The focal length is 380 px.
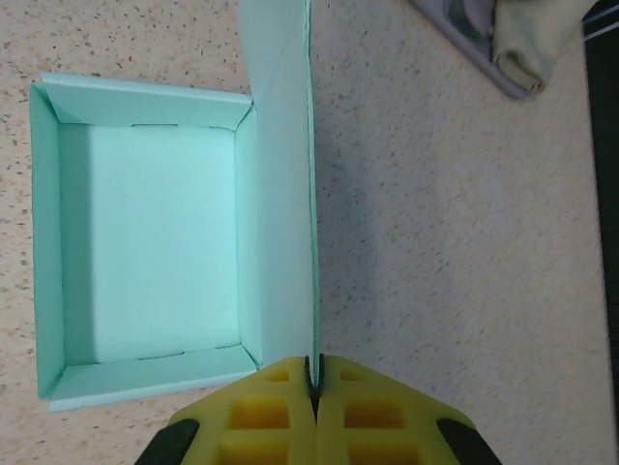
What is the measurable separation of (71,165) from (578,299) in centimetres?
50.6

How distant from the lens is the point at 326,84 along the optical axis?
0.936 feet

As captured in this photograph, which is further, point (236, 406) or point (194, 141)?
point (194, 141)

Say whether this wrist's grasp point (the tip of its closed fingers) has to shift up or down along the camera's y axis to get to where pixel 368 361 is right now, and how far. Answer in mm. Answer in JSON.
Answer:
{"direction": "down", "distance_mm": 64}

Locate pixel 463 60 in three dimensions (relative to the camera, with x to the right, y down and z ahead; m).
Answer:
(0.143, -0.165, 0.353)

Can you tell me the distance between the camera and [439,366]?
332 millimetres

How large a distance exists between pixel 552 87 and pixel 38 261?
496mm

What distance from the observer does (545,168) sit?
406 mm

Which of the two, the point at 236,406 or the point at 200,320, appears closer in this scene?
the point at 236,406

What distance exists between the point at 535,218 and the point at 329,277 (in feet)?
0.836

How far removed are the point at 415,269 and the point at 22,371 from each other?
0.274 meters

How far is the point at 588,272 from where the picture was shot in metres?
0.441

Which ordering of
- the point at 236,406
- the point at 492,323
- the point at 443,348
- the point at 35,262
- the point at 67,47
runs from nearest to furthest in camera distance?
the point at 236,406
the point at 35,262
the point at 67,47
the point at 443,348
the point at 492,323

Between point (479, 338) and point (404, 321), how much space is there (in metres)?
0.093

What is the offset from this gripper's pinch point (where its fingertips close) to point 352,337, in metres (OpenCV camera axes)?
(0.031, 0.043, 0.199)

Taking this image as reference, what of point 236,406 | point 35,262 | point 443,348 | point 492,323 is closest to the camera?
point 236,406

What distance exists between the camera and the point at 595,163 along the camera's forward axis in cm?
45.0

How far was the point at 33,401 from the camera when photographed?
7.88 inches

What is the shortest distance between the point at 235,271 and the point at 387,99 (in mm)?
188

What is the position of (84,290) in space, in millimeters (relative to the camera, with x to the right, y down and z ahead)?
(-126, 30, 209)

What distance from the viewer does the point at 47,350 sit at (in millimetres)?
186

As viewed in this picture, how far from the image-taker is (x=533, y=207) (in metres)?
0.395

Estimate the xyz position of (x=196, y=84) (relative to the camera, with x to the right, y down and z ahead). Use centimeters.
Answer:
(-7.3, -9.7, 24.2)

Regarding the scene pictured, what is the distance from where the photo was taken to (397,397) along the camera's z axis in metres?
0.069

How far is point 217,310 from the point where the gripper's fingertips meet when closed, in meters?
0.157

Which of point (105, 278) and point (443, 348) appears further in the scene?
point (443, 348)

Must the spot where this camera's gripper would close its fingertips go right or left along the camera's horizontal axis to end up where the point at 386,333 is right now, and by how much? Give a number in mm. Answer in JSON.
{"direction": "right", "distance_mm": 60}
